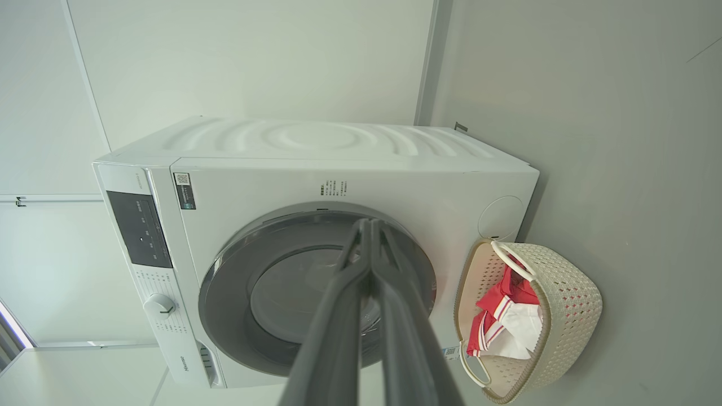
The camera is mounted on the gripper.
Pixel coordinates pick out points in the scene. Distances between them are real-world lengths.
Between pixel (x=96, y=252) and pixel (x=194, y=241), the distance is 0.811 metres.
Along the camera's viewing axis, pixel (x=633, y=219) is 0.355 metres out.
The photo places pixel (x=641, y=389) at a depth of 0.334 metres.
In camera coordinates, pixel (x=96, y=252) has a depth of 0.901 metres.
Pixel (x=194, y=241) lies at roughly 0.401 metres from the camera.
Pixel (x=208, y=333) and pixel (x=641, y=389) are 0.613 metres apart.
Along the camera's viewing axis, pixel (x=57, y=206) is 0.809 metres out.
